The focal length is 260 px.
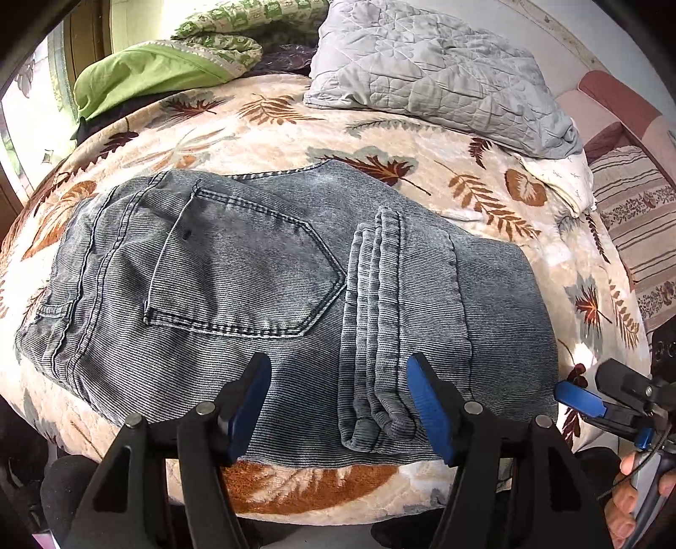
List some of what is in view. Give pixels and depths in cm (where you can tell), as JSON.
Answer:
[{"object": "green pillow", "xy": [144, 72]}, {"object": "leaf-print blanket", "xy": [296, 123], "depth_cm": 33.6}, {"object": "grey quilted pillow", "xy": [431, 68]}, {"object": "striped cushion", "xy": [634, 228]}]

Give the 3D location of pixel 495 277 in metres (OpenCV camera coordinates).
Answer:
(0.137, -0.011, 0.195)

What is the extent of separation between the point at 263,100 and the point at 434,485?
57.0 centimetres

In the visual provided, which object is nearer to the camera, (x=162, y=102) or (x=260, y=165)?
(x=260, y=165)

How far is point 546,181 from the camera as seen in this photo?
38.9cm

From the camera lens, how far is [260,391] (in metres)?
0.093

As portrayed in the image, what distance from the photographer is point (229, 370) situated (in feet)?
0.413

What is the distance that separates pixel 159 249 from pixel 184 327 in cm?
5.3

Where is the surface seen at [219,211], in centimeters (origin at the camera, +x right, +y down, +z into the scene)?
(-8.8, -5.9, 17.3)

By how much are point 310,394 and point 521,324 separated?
6.82 inches

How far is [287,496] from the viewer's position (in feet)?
0.411

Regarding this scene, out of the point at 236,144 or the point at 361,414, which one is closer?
the point at 361,414

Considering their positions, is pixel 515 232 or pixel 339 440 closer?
pixel 339 440

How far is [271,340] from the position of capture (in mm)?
145

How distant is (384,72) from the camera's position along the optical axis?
0.335 metres

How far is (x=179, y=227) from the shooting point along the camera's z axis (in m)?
0.146

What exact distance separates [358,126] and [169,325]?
0.393 meters

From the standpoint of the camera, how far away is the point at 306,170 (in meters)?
0.233
